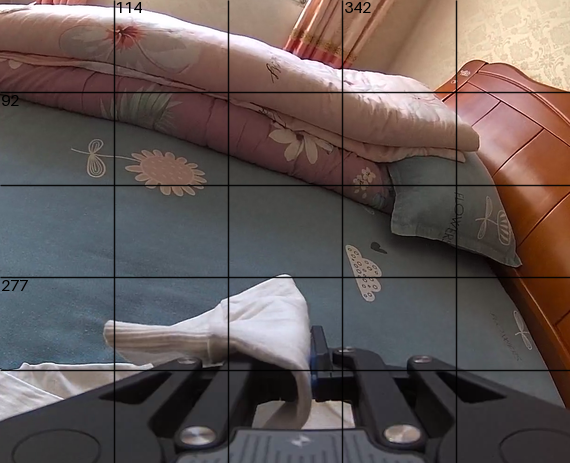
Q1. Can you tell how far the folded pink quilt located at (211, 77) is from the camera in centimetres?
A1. 65.7

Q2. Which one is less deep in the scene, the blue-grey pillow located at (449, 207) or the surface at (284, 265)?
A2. surface at (284, 265)

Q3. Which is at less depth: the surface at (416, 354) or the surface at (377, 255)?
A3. surface at (416, 354)

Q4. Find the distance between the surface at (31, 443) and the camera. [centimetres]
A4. 4.5

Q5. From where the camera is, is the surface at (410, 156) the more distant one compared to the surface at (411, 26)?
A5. nope

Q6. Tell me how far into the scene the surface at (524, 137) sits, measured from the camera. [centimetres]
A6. 94.5

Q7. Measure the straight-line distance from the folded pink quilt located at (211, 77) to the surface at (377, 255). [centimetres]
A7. 49.7

